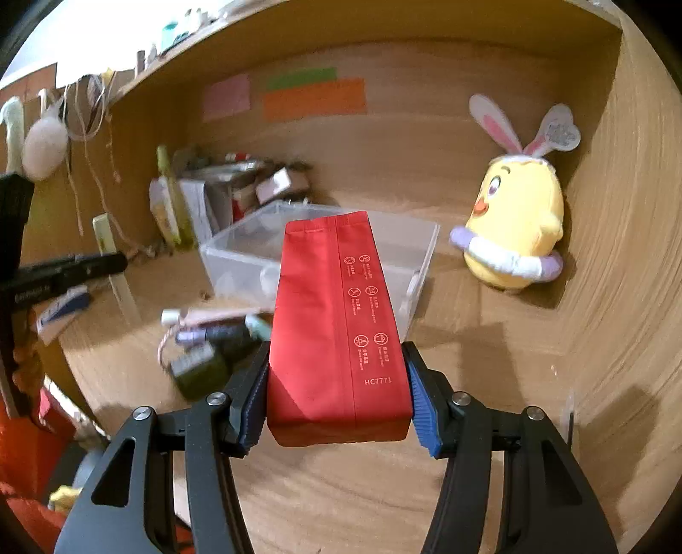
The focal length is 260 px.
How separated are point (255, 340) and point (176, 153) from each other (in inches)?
19.05

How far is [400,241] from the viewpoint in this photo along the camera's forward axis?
1.144 ft

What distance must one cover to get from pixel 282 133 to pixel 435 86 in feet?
0.97

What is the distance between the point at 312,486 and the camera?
0.15 metres

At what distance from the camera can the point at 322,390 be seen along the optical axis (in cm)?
9.0

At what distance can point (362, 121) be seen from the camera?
1.246 feet

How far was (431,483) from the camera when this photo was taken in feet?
0.46

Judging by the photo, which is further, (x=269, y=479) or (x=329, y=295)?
(x=269, y=479)

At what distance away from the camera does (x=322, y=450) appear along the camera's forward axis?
0.17 meters

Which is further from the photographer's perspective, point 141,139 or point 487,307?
point 141,139

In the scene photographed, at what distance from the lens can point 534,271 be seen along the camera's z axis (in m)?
0.22

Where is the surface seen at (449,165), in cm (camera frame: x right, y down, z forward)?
(18.1, -18.9, 36.7)

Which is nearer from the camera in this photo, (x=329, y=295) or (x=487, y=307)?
(x=329, y=295)

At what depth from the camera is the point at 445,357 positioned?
0.24 meters

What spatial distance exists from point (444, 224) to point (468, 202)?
0.197ft

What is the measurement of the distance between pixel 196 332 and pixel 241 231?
15.9cm

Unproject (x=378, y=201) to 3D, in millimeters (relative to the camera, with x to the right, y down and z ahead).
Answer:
(75, -145, 454)

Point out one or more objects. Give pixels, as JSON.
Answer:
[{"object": "wooden side wall", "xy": [617, 255]}]
